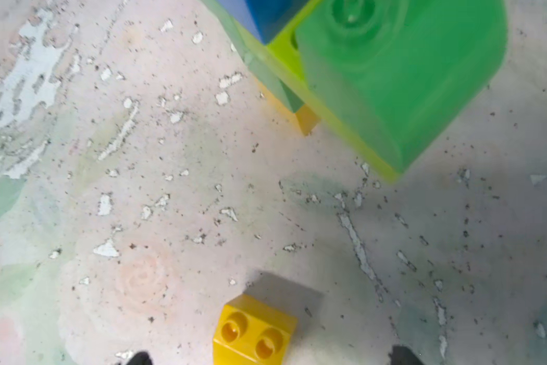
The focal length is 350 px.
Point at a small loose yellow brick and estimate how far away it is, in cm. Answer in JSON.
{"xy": [255, 342], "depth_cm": 15.0}
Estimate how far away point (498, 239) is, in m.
0.162
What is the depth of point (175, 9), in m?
0.223
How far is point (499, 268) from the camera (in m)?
0.160
